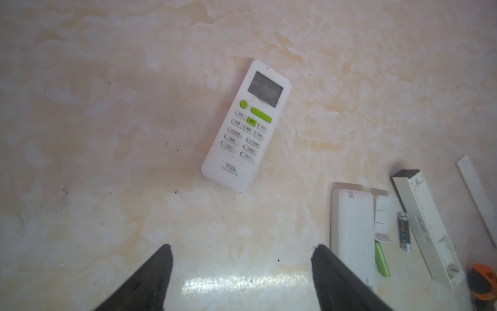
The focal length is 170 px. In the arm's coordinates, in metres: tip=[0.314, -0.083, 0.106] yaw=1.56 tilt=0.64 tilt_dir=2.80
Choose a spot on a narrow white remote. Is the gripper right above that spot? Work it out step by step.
Narrow white remote: pixel (232, 162)
Going straight down, the gripper lands at: (219, 218)
Offset right in the image ≈ 0.011 m
Offset up in the image ≈ 0.055 m
Image right, in the arm's axes = (cos(yaw), sin(yaw)) = (cos(1.56), sin(1.56)) = (0.011, 1.000)
Image up, in the arm's axes = (-sin(yaw), cos(yaw)) = (-1.000, 0.011)
Move = offset right × image right + offset up × image up = 0.011 × (0.011, 1.000) + 0.055 × (-1.000, 0.011) = (-0.055, 0.012) m
Target = tip + move = (0.314, -0.083) + (-0.055, 0.012) = (0.259, -0.071) m
Length of the move = √((-0.055)² + 0.012²) = 0.056 m
Lined up (within 0.02 m)? 0.056 ≥ 0.02, so no
